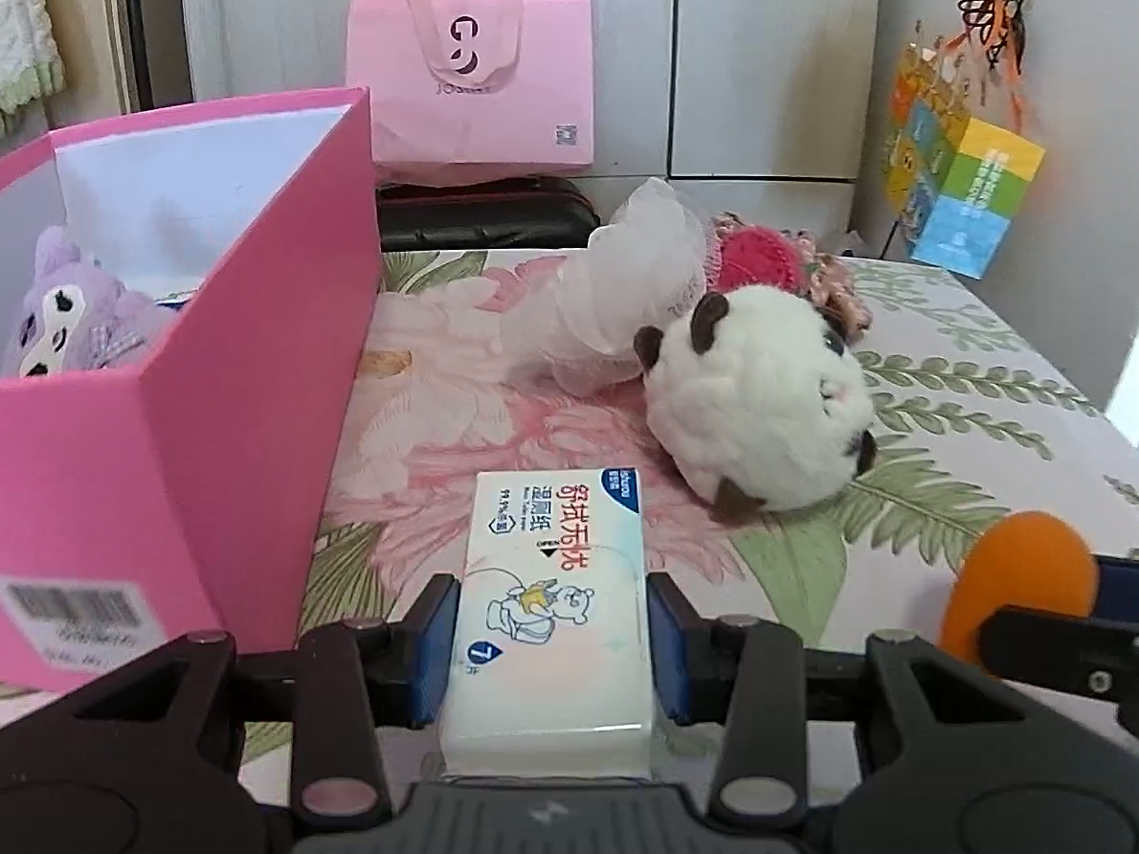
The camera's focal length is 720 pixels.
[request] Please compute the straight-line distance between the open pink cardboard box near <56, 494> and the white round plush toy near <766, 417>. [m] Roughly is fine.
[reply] 0.19 metres.
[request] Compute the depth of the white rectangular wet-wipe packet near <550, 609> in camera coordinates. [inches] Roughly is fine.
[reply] 6 inches.
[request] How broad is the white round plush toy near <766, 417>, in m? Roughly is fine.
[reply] 0.07 metres.
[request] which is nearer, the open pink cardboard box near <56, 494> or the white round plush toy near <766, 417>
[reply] The open pink cardboard box.
